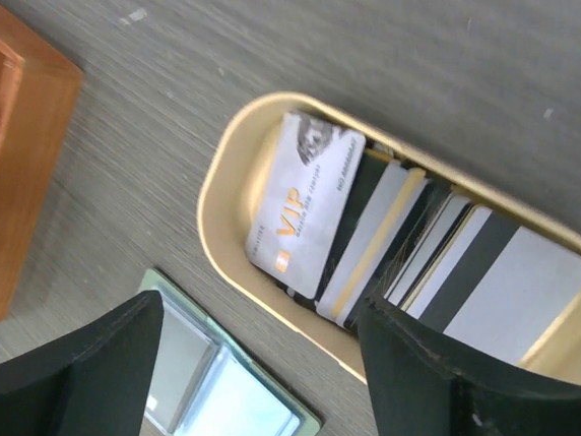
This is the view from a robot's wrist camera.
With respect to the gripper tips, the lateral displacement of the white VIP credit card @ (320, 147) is 3 centimeters right.
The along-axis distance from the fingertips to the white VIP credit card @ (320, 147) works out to 10 centimeters.
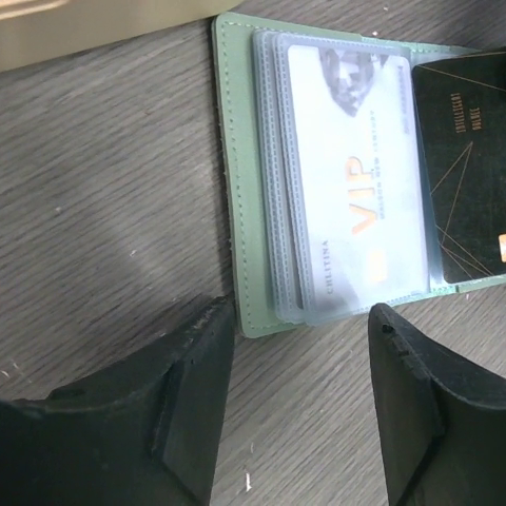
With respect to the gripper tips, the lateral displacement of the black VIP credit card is 7 centimeters right.
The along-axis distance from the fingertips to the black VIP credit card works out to 6 centimeters.
